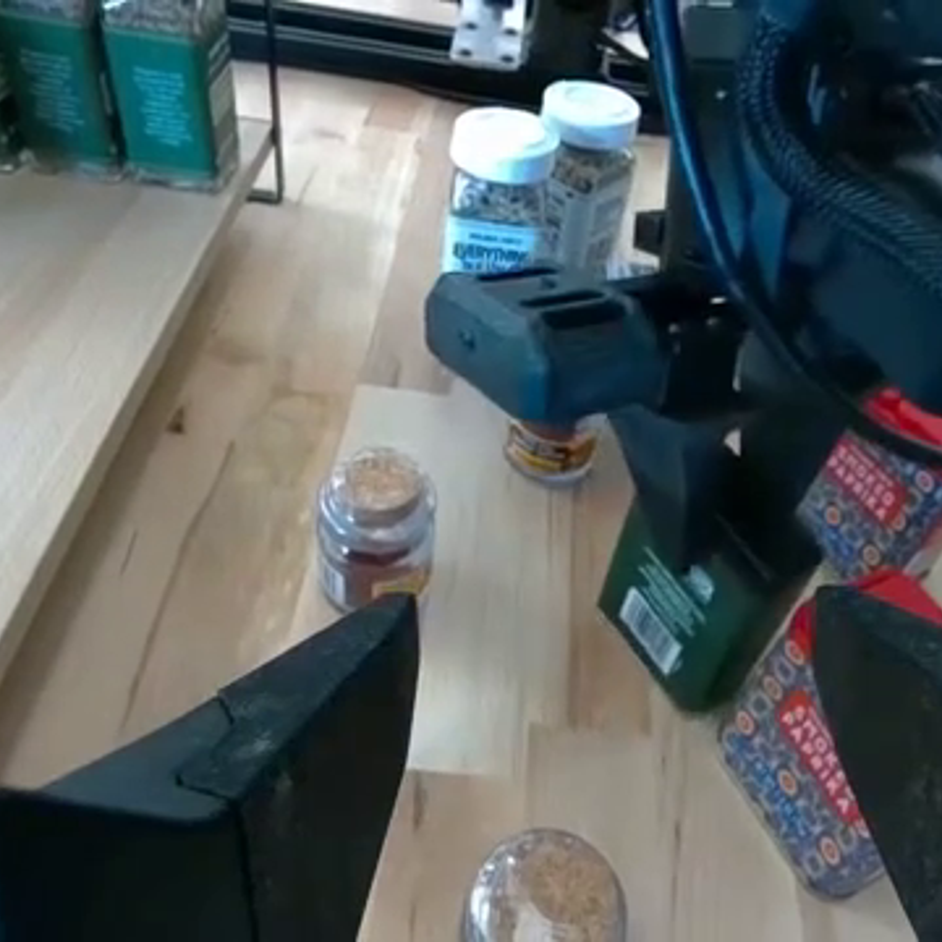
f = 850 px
<question>If this photo were flipped upside down, would the white-lidded jar at pixel (590, 113) appear above the small jar at pixel (375, 514)? Return JSON.</question>
<answer>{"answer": "no"}</answer>
<question>Sweeping left in the camera image, does the gripper travel away from or toward the small jar at pixel (375, 514)? Return JSON.</question>
<answer>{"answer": "toward"}</answer>
<question>Which side of the white-lidded jar at pixel (590, 113) needs a block so the small jar at pixel (375, 514) can't slide sideways into it, left or right, from the camera's view? Return JSON.</question>
<answer>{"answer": "left"}</answer>
